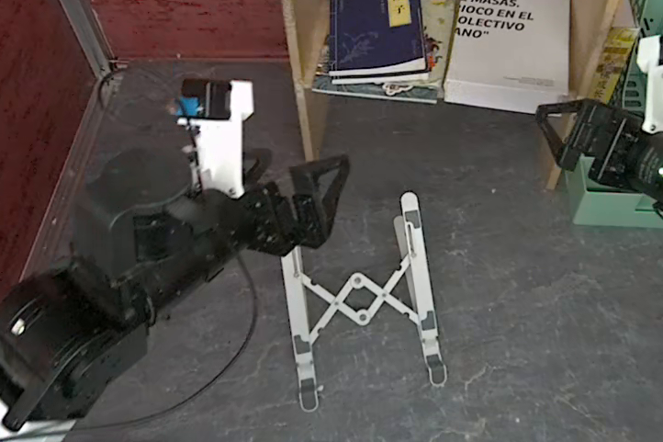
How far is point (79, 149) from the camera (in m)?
1.17
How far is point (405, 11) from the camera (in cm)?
95.0
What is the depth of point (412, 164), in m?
1.08
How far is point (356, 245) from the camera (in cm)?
99.7
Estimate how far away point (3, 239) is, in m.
0.97
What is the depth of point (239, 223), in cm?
51.4
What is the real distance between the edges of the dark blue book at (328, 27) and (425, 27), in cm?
13.9
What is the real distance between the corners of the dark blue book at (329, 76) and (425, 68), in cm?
13.0
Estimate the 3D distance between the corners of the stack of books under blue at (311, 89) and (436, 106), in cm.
17.2
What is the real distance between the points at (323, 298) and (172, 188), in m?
0.50
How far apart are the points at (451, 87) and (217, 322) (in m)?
0.46
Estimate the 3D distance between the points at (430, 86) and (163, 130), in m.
0.50
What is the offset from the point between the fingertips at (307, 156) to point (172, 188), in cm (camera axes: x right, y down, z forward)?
-6.0, 1.1, -19.5
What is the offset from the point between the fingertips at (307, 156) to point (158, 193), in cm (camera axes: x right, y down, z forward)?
-6.7, 1.3, -19.9
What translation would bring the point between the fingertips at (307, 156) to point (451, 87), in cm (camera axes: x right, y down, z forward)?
15.7, -7.9, 27.0
